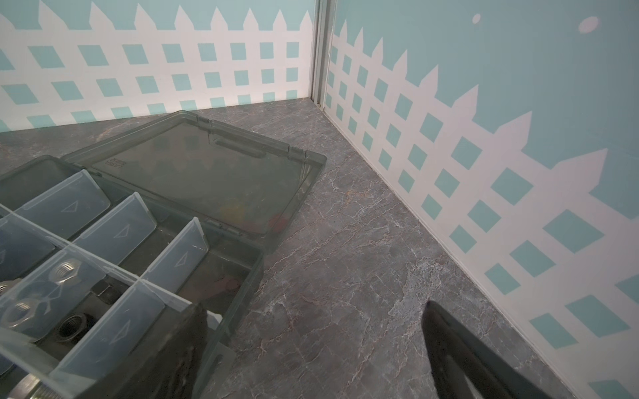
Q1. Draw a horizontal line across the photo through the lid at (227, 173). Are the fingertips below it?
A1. Yes.

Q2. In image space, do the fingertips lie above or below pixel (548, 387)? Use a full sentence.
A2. The fingertips appear above pixel (548, 387) in the picture.

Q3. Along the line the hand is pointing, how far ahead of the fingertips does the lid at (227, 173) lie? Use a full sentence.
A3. Depth-wise, along the approach, the lid at (227, 173) lies in front of the fingers by 10.1 inches.

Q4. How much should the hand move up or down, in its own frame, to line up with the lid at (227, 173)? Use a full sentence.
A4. The up/down offset of the lid at (227, 173) from the tool axis, in gripper coordinates, is 1.7 inches down.

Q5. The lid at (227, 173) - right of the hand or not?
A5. no

